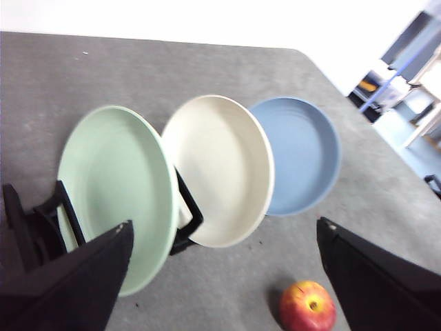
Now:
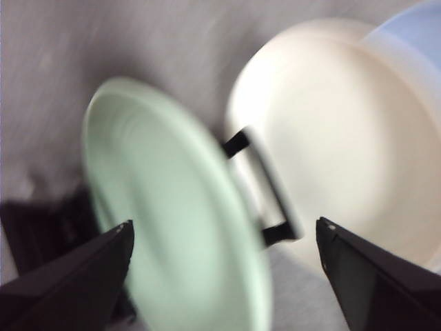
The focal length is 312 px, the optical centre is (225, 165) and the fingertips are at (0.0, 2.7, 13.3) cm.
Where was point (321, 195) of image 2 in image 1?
[211, 198]
